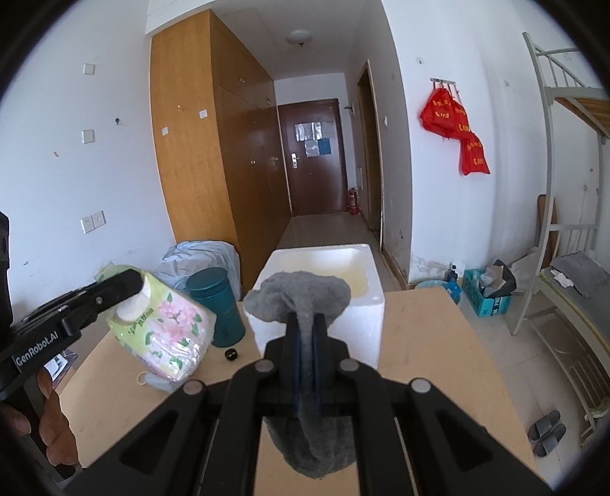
The surface at (386, 118) from the surface at (352, 124), distance? (Unit: metres) Reply in plain English.
Measured in 3D, the distance from the surface at (386, 118) to the surface at (352, 124) is 1.88 meters.
What is the depth value of the surface at (339, 338)? (Unit: metres) Reply in plain English.
The z-distance from the camera to the surface at (339, 338) is 0.28 meters.
Which is the closer of the two, the surface at (386, 118) or the surface at (397, 280)? Reply in plain English.
In this photo, of the surface at (386, 118) and the surface at (397, 280), the one closer to the camera is the surface at (386, 118).
Less than 0.099 meters from the camera: is that where the surface at (363, 385) is?
yes
Which one's nearer, the surface at (352, 124) or the surface at (194, 76)? Reply in plain English.
Looking at the surface at (352, 124) and the surface at (194, 76), what sits nearer the lens is the surface at (194, 76).
Now find how far the surface at (397, 280) is from the surface at (336, 65). (Unit: metres) Reply in plain English.
Measured in 3D, the distance from the surface at (336, 65) to the surface at (397, 280) is 3.23 meters.
Tell me the distance from the viewpoint to the surface at (336, 65). (Unit: metres) Reply in plain English.
The depth at the surface at (336, 65) is 2.63 meters.
